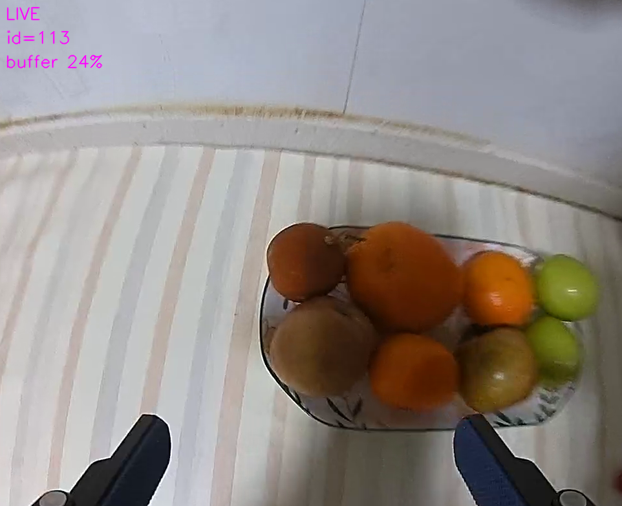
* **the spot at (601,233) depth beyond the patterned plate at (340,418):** 0.124 meters
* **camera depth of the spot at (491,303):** 0.266 meters
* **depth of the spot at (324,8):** 0.248 meters
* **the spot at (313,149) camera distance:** 0.370 meters
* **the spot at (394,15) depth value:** 0.247 meters
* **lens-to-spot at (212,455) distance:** 0.248 meters
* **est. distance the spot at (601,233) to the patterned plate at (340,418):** 0.367 meters
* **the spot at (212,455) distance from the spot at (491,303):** 0.229 meters
